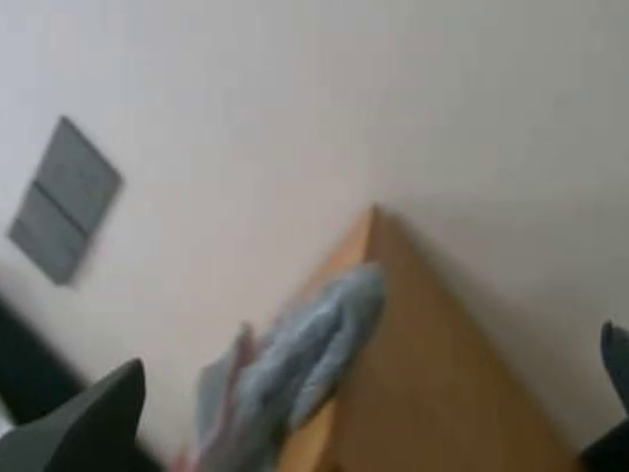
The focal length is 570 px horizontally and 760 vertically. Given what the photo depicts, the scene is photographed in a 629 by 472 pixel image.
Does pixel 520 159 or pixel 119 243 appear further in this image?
pixel 119 243

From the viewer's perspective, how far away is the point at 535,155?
61.7 cm

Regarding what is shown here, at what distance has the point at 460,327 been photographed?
0.660 metres

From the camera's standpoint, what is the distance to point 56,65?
0.695 metres

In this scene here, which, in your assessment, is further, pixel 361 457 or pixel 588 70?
pixel 588 70

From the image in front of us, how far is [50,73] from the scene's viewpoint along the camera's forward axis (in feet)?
2.294

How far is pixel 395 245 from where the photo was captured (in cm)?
64.1

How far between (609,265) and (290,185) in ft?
1.244

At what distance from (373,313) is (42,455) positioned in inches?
12.78

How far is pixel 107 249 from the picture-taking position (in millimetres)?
767

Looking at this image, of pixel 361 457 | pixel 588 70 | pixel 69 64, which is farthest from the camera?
pixel 69 64

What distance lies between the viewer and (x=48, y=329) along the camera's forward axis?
32.79 inches

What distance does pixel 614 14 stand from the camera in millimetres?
559

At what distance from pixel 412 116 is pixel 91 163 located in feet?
1.312

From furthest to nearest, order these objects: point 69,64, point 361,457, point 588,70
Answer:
point 69,64
point 588,70
point 361,457

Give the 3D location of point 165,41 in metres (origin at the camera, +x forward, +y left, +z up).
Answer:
(0.660, 0.167, 0.164)

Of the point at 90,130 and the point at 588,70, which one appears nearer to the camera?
the point at 588,70

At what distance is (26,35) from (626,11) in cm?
65.5

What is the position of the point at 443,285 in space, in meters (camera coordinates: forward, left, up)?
(0.683, -0.158, -0.045)

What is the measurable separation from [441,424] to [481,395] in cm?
11.8

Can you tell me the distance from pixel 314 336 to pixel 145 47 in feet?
1.298

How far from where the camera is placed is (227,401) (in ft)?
1.438

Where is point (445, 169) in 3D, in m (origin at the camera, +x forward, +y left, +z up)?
(0.642, -0.149, 0.057)
